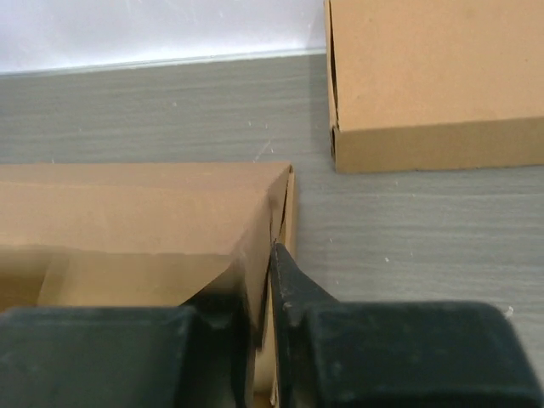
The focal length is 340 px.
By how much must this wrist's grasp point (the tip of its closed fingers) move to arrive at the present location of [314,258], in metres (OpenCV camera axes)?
(0.046, 0.031, 0.168)

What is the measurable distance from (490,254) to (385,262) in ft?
0.297

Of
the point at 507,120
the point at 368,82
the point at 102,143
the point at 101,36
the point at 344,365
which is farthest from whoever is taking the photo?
the point at 101,36

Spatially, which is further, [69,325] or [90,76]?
[90,76]

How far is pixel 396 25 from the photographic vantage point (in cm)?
33.8

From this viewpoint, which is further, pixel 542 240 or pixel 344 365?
pixel 542 240

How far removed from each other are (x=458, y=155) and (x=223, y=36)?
0.328 meters

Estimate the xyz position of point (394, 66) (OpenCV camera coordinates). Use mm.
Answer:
(122, -135, 317)

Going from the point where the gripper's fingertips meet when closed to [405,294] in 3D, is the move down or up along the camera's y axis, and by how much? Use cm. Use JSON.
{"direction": "down", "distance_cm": 5.8}

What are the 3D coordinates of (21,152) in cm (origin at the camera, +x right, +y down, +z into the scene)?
(-33.0, -7.4, 44.4)

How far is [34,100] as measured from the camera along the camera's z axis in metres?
0.483

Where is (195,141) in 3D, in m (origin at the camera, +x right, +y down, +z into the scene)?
(-0.086, -0.080, 0.400)

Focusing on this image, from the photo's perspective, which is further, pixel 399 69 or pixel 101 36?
pixel 101 36

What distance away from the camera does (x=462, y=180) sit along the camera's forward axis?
0.324 meters

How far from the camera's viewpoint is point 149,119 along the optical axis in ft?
1.406

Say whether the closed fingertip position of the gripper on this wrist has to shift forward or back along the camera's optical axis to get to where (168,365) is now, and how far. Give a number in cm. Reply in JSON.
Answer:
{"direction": "back", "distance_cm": 11.8}

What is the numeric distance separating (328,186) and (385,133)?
79mm

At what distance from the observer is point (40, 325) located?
3.4cm

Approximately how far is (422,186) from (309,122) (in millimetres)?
141

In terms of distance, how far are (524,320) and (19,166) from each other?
57.6 cm

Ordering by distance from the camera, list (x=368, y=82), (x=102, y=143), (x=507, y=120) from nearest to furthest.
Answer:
(x=507, y=120), (x=368, y=82), (x=102, y=143)

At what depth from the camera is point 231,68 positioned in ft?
1.446

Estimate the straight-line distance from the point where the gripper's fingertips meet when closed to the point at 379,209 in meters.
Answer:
0.210

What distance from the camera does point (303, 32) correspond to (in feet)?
1.415

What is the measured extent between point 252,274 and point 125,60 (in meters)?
0.490

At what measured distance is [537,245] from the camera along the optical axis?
0.288 metres

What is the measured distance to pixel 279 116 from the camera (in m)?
0.394
